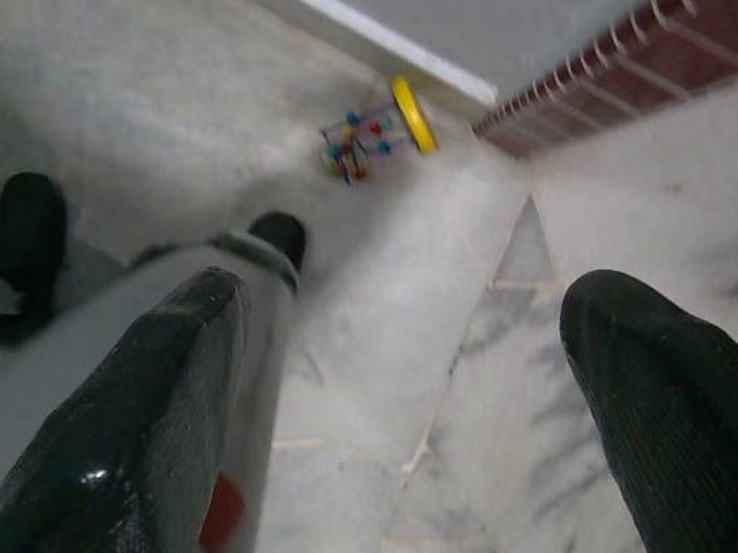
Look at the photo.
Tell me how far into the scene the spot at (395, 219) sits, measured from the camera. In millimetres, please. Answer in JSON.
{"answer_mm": 626}

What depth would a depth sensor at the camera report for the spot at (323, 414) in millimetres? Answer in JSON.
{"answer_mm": 649}

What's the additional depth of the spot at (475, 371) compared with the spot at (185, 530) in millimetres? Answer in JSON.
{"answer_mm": 582}

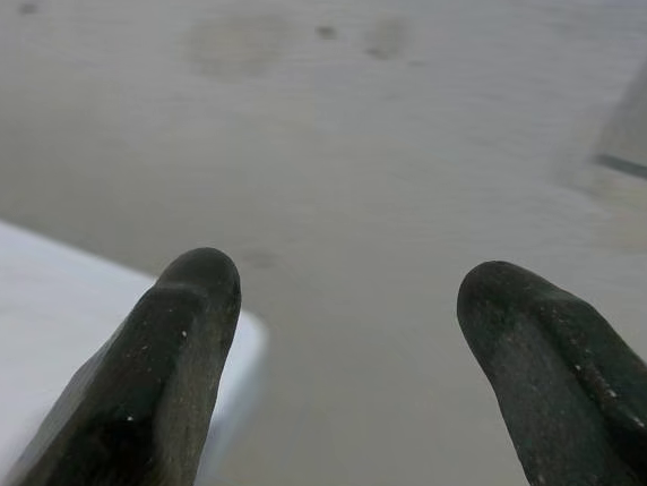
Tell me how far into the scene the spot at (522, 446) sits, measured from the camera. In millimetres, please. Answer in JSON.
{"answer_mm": 81}

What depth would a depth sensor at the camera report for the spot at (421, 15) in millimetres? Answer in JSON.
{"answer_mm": 276}

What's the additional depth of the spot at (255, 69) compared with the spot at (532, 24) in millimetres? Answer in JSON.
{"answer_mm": 60}

